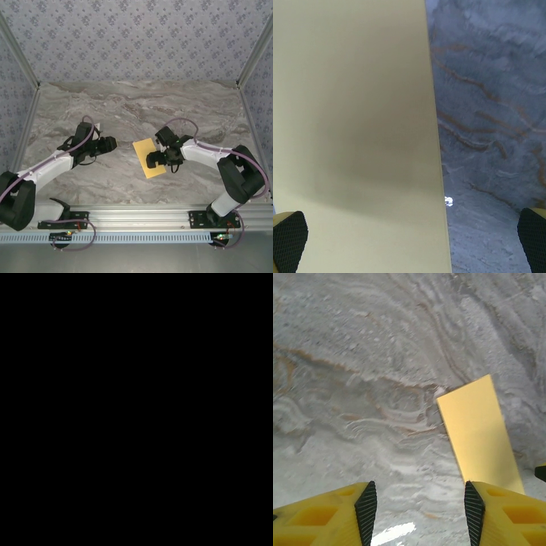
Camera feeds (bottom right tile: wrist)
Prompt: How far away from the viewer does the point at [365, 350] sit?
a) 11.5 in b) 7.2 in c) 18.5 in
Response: b)

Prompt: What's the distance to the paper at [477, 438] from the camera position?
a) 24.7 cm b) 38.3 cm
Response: a)

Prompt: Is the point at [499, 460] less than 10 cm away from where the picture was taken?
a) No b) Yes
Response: a)

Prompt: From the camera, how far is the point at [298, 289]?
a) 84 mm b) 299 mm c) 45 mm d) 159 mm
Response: d)

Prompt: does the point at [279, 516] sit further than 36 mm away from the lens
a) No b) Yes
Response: b)

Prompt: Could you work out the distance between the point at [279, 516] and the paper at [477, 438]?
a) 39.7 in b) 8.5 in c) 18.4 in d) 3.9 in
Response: b)

